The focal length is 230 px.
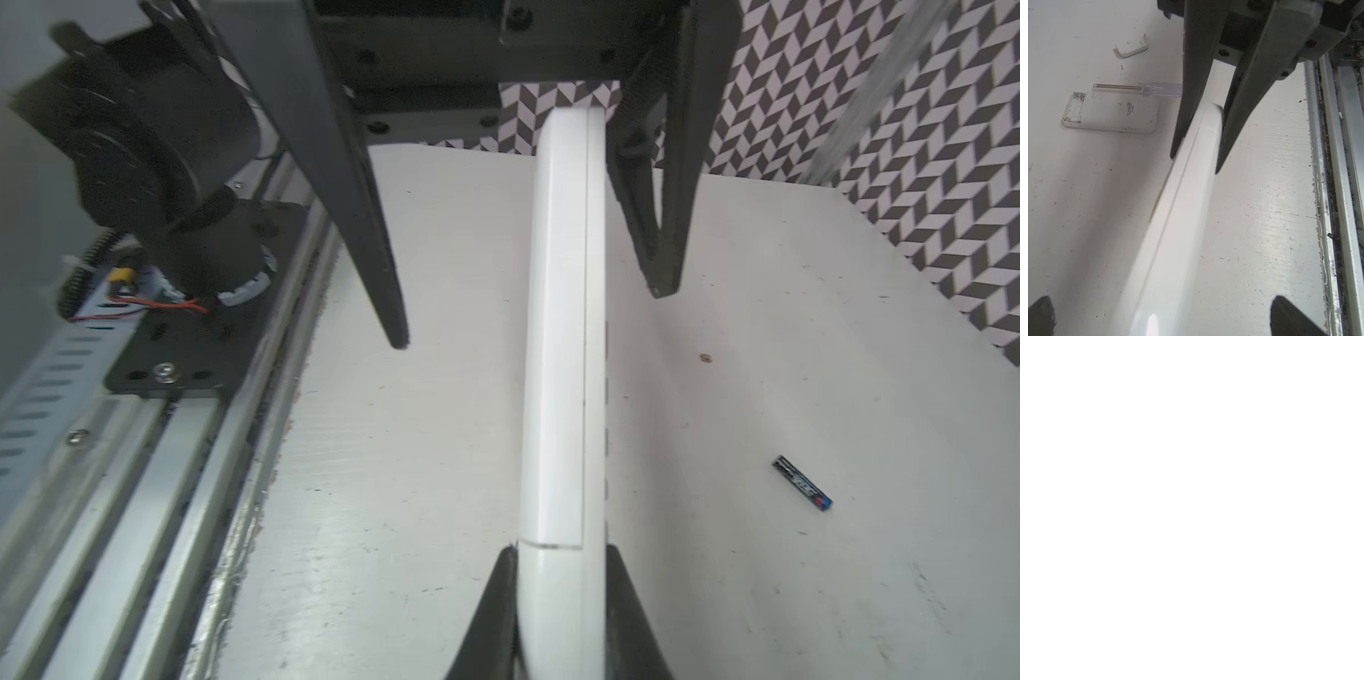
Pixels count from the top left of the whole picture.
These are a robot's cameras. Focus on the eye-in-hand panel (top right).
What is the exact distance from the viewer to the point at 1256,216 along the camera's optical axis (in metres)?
0.270

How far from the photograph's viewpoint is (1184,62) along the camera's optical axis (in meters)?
0.116

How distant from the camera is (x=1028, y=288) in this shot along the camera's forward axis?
8.48 inches

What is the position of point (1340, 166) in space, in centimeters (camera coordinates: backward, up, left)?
(-30.3, 0.1, -16.4)

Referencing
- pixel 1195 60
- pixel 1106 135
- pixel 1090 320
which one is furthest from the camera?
pixel 1106 135

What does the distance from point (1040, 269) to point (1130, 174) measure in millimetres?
143

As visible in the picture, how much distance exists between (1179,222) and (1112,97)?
0.949 feet

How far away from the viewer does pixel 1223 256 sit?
0.248m

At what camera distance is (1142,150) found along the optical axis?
0.299 meters

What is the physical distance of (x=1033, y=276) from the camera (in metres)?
0.220

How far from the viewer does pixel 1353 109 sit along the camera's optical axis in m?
0.343

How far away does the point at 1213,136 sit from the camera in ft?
0.372

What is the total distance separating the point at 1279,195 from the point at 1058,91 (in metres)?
0.344

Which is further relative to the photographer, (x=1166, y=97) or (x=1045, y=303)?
(x=1166, y=97)

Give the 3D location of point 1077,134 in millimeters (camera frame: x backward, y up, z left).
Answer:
(-304, 44, 169)

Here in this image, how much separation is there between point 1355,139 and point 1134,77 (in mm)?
304

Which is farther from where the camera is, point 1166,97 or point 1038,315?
point 1166,97
